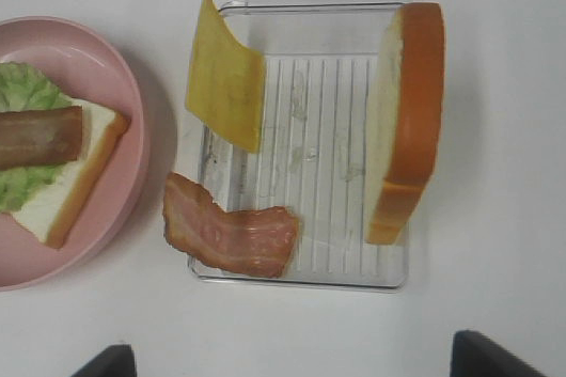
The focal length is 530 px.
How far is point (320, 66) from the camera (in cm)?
39.8
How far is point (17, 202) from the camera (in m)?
0.374
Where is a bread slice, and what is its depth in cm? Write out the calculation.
Location: (48, 214)
Edges: (35, 234), (103, 107)
Apparent size = √((103 - 35)² + (234 - 107)²) = 144 px
True size ≈ 10.1 cm
Distance from the camera = focal length × true size / apparent size = 530 × 10.1 / 144 = 37.2 cm
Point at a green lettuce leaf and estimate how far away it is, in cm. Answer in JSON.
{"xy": [11, 85], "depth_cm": 39.4}
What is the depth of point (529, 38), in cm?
38.0
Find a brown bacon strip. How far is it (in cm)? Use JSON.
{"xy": [250, 242], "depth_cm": 36.1}
